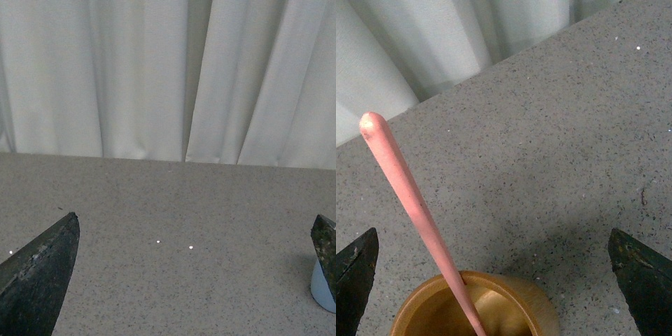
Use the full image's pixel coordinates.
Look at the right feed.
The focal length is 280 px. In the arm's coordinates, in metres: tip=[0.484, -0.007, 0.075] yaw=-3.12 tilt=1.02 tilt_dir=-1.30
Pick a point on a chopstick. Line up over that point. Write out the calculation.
Chopstick: at (415, 205)
Going straight down, the gripper lands at: (543, 278)
Error right in the image ≈ -0.023 m
Error up in the image ≈ 0.009 m
Image right, in the arm's axes = (cos(yaw), sin(yaw)) = (cos(-3.12), sin(-3.12)) = (-1.000, -0.022)
Image up, in the arm's axes = (-sin(yaw), cos(yaw)) = (0.022, -1.000)
Move = error right × image right + error up × image up = -0.023 × (-1.000, -0.022) + 0.009 × (0.022, -1.000) = (0.023, -0.008) m
New position = tip + move = (0.484, -0.007) + (0.023, -0.008) = (0.507, -0.015) m
Length of the move = √(0.023² + (-0.008)²) = 0.024 m
Already lined up (within 0.02 m)? 0.024 ≥ 0.02, so no
